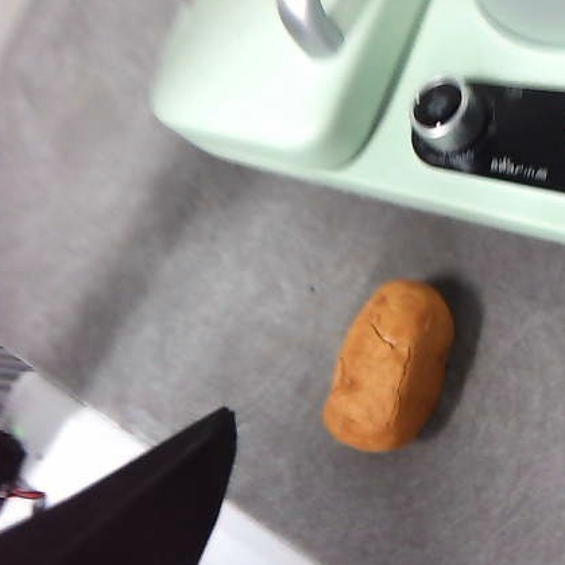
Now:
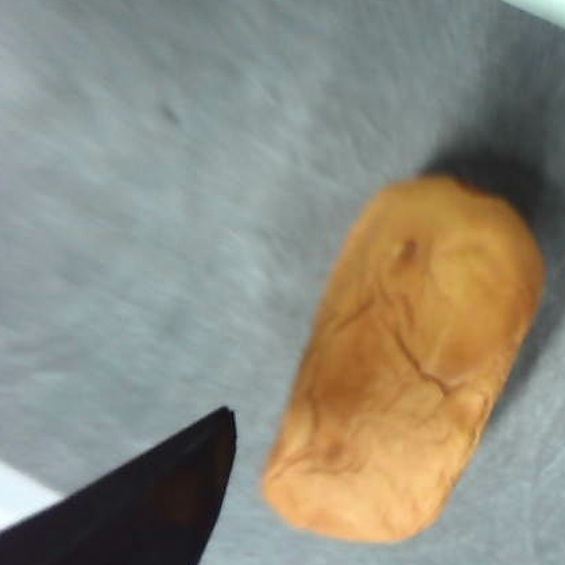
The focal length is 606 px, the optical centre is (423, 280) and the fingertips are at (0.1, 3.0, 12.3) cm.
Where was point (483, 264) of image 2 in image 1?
[411, 299]
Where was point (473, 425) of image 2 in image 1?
[405, 362]
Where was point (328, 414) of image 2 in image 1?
[348, 365]
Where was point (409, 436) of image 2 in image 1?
[378, 369]
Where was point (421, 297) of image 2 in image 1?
[384, 312]
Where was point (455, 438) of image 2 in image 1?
[396, 367]
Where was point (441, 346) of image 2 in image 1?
[390, 328]
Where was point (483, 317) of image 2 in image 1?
[408, 316]
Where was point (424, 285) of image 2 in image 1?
[386, 308]
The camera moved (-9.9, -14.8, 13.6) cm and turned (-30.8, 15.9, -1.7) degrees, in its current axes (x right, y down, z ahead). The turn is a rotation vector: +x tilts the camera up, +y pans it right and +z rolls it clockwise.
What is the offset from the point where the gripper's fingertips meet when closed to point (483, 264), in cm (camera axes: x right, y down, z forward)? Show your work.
Same point in image 1: (411, 299)
Lens distortion: small
Without the rotation = (411, 299) rotated by (30.8, -15.9, 1.7) degrees = (223, -70)
Disparity in y = -70 - 264 = -334 px
Pixels from centre = -70 - 280 = -350 px
Depth = (focal length × move down - pixels from centre × move ahead) / disparity = (606 × (-14.8) - (-350) × 13.6) / (-334) = (-8968.8 - (-4760)) / (-334) = -4208.8 / (-334) = 12.6 cm
Right of the camera = (x - centre x) × depth / focal length = (483 - 423) × 12.6 / 606 = 1.2 cm
Down from the camera = (y - centre y) × depth / focal length = (264 - 280) × 12.6 / 606 = -0.3 cm
Offset = (right, down, depth) - fingertips = (1.2, -0.3, 12.6) - (0.1, 3.0, 12.3) = (1.1, -3.3, 0.3) cm
Is that point where the fingertips would close? no
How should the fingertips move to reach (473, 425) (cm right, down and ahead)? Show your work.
Same point in image 1: (405, 362)
Lens distortion: small
Without the rotation = (405, 362) rotated by (30.8, -15.9, 1.7) degrees = (220, 11)
Disparity in y = 11 - 425 = -414 px
Pixels from centre = 11 - 280 = -269 px
Depth = (focal length × move down - pixels from centre × move ahead) / disparity = (606 × (-14.8) - (-269) × 13.6) / (-414) = (-8968.8 - (-3658.4)) / (-414) = -5310.4 / (-414) = 12.8 cm
Right of the camera = (x - centre x) × depth / focal length = (473 - 423) × 12.8 / 606 = 1.1 cm
Down from the camera = (y - centre y) × depth / focal length = (425 - 280) × 12.8 / 606 = 3.1 cm
Offset = (right, down, depth) - fingertips = (1.1, 3.1, 12.8) - (0.1, 3.0, 12.3) = (1.0, 0.1, 0.5) cm
Is that point where the fingertips would close? yes
